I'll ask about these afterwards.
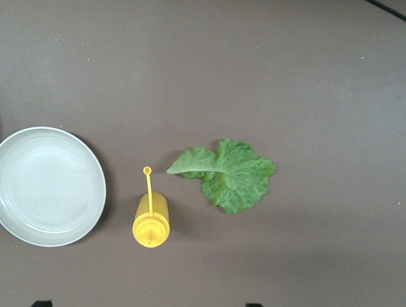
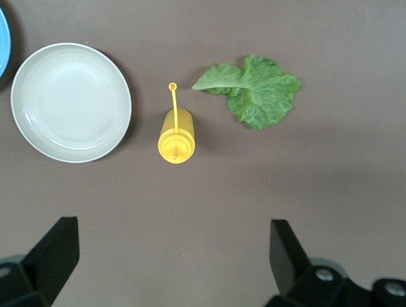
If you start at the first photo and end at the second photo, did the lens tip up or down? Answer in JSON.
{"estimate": "down"}
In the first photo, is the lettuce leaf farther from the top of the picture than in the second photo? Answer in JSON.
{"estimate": "yes"}
